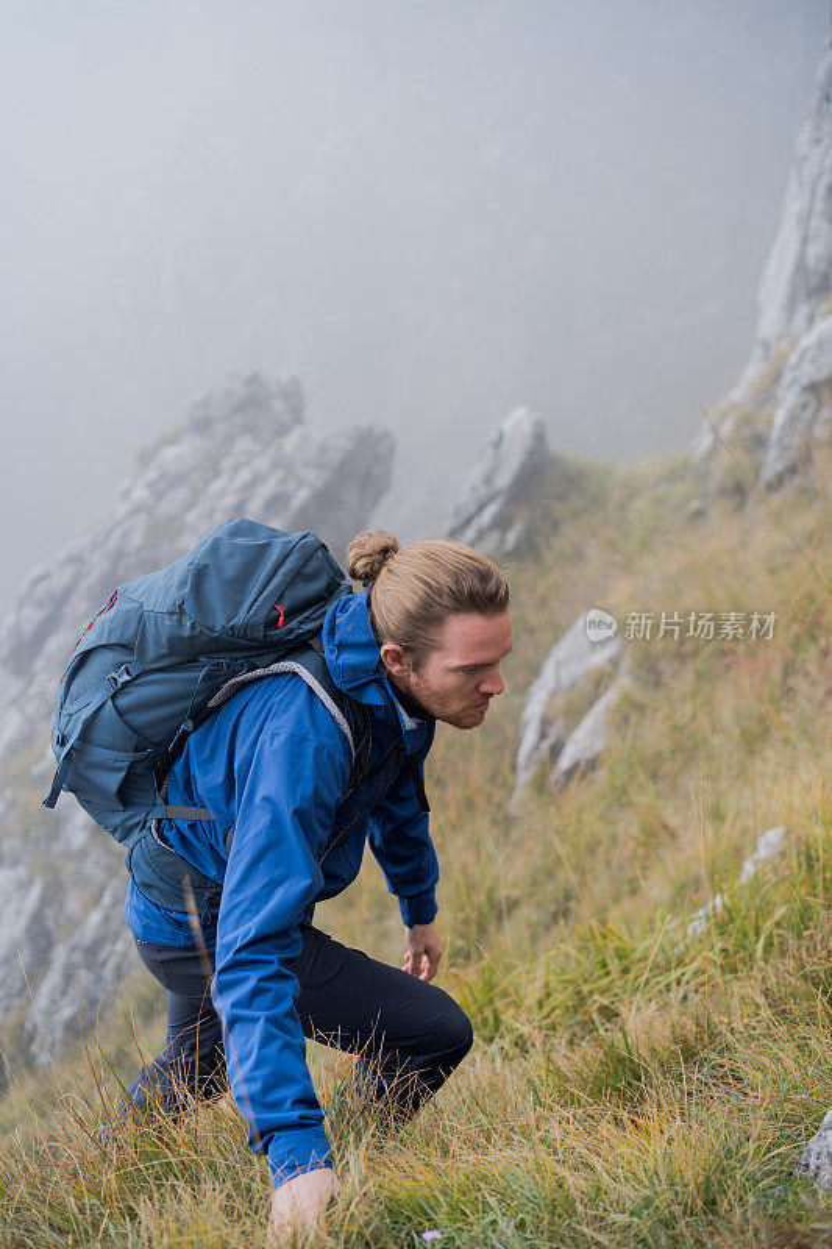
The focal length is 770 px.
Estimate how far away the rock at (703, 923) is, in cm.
276.5
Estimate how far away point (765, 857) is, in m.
2.993
